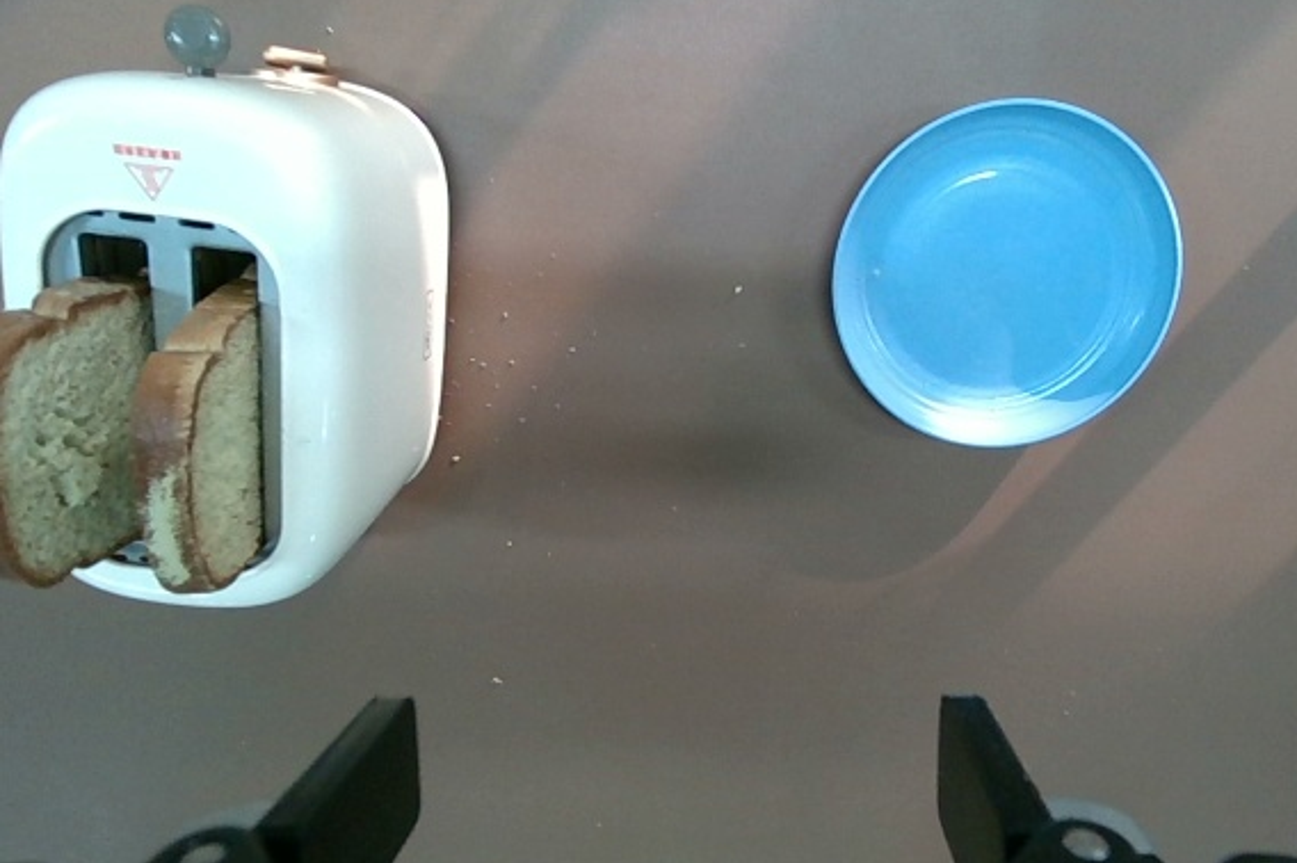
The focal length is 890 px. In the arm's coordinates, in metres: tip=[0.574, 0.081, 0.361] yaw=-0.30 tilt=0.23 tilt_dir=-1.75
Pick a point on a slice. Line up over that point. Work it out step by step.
Slice: at (74, 352)
Spot straight below the gripper: (700, 289)
Error right in the image: about -0.225 m
Error up in the image: about 0.026 m (as if seen from straight overhead; perspective puts the point's pixel below the landing spot)
Image right, in the arm's axes = (cos(yaw), sin(yaw)) = (cos(-0.30), sin(-0.30)) = (0.955, -0.296)
Image up, in the arm's axes = (-sin(yaw), cos(yaw)) = (0.296, 0.955)
Move = error right * image right + error up * image up = -0.225 * (0.955, -0.296) + 0.026 * (0.296, 0.955) = (-0.207, 0.091) m
Goal = tip + move = (0.574, 0.081) + (-0.207, 0.091) = (0.367, 0.172) m
Distance to move = sqrt((-0.207)^2 + 0.091^2) = 0.226 m
Lined up before moving (within 0.02 m)? 0.226 >= 0.02, so no
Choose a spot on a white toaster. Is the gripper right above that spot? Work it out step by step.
White toaster: at (286, 170)
Spot straight below the gripper: (700, 289)
Error right in the image: about -0.152 m
Error up in the image: about 0.086 m
Image right, in the arm's axes = (cos(yaw), sin(yaw)) = (cos(-0.30), sin(-0.30)) = (0.955, -0.296)
Image up, in the arm's axes = (-sin(yaw), cos(yaw)) = (0.296, 0.955)
Move = error right * image right + error up * image up = -0.152 * (0.955, -0.296) + 0.086 * (0.296, 0.955) = (-0.120, 0.127) m
Goal = tip + move = (0.574, 0.081) + (-0.120, 0.127) = (0.454, 0.208) m
Distance to move = sqrt((-0.120)^2 + 0.127^2) = 0.175 m
Lined up (within 0.02 m)? 0.175 >= 0.02, so no
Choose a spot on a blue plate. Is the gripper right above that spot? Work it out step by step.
Blue plate: at (1008, 268)
Spot straight below the gripper: (700, 289)
Error right in the image: about 0.180 m
Error up in the image: about 0.008 m
Image right, in the arm's axes = (cos(yaw), sin(yaw)) = (cos(-0.30), sin(-0.30)) = (0.955, -0.296)
Image up, in the arm's axes = (-sin(yaw), cos(yaw)) = (0.296, 0.955)
Move = error right * image right + error up * image up = 0.180 * (0.955, -0.296) + 0.008 * (0.296, 0.955) = (0.174, -0.046) m
Goal = tip + move = (0.574, 0.081) + (0.174, -0.046) = (0.748, 0.035) m
Distance to move = sqrt(0.174^2 + (-0.046)^2) = 0.180 m
Lined up (within 0.02 m)? 0.180 >= 0.02, so no
